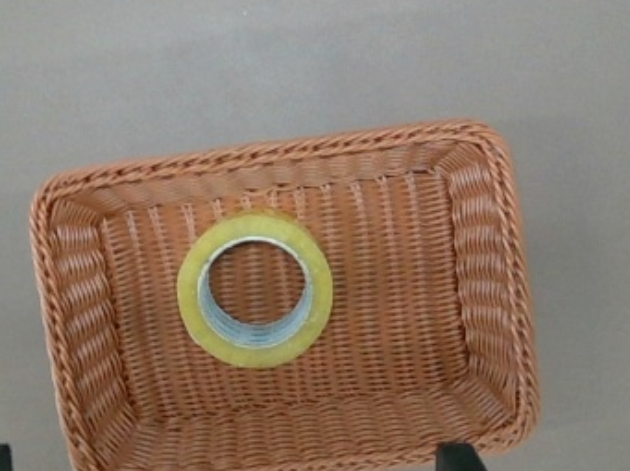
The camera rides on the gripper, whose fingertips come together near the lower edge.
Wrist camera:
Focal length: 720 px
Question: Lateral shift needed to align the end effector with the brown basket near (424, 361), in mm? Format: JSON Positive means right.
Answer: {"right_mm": 132}

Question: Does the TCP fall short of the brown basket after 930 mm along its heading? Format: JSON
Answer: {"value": false}

